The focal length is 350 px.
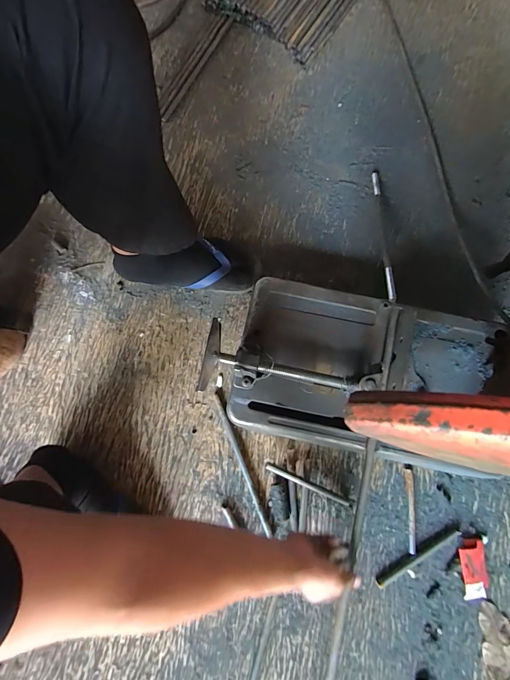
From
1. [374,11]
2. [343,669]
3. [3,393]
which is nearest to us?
[343,669]

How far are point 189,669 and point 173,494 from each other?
0.803ft

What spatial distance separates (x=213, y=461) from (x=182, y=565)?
0.964 feet

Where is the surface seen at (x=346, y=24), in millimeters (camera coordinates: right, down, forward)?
(202, -698, 765)

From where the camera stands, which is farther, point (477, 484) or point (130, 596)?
point (477, 484)

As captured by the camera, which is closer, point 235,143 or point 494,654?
point 494,654

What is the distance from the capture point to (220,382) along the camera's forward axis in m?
0.62

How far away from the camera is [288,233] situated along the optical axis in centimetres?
68.8

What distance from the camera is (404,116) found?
73.2 centimetres

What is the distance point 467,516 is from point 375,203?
0.60m

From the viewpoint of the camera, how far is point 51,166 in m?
0.35

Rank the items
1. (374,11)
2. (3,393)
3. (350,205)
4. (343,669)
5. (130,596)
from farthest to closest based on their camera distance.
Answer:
(374,11)
(350,205)
(3,393)
(343,669)
(130,596)

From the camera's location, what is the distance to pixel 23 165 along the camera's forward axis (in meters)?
0.35

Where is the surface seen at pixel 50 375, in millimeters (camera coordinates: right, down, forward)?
(-372, 65, 628)

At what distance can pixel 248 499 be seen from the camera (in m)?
0.58

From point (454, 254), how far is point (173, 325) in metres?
0.55

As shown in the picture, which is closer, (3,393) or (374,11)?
(3,393)

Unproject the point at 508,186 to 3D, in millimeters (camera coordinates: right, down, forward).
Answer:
(511, -309, 697)

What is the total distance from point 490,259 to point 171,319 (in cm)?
64.1

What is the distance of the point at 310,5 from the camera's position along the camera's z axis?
2.522 feet

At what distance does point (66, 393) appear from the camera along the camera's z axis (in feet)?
2.04

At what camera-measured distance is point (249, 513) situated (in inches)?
22.46

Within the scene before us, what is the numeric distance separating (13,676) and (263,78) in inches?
45.94
